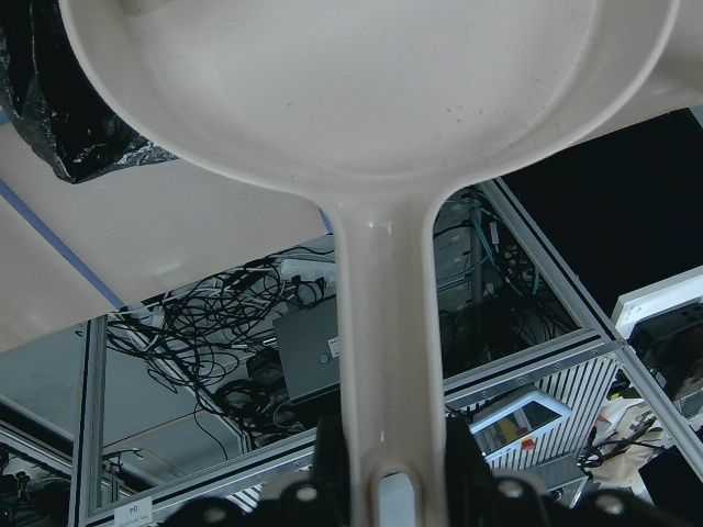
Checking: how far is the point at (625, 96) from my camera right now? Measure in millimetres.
Approximately 172 millimetres.
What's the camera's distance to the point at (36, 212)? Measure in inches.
Approximately 17.9 inches.
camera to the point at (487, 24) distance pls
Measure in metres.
Approximately 0.209 metres.
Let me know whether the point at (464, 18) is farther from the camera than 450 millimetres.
No.
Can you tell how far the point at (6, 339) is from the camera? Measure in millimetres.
Approximately 562 millimetres.
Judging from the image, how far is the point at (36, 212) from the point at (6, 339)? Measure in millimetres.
Approximately 197 millimetres.
